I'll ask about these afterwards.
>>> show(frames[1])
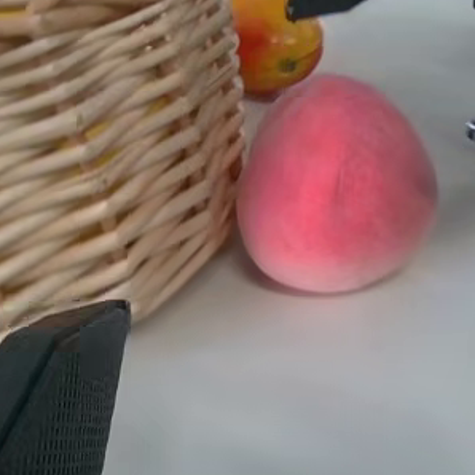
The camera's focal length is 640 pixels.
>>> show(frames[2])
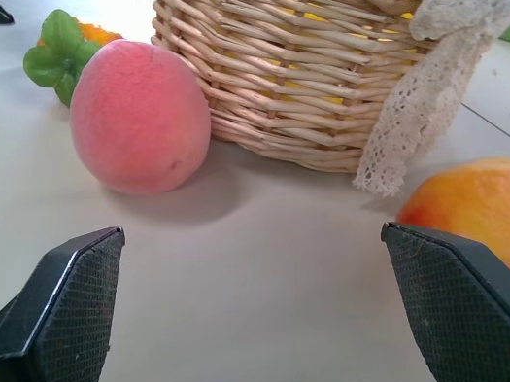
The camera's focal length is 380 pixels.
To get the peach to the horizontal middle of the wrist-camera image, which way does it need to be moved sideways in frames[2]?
Right.
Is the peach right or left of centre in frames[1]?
Right.
